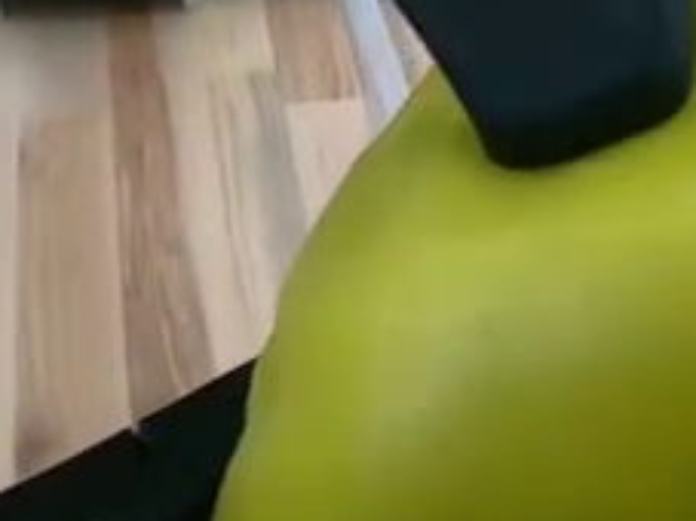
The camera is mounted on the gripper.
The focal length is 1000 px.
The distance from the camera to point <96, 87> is 0.573 m.
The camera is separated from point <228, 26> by 0.607 m.
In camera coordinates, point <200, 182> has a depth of 0.535 m.
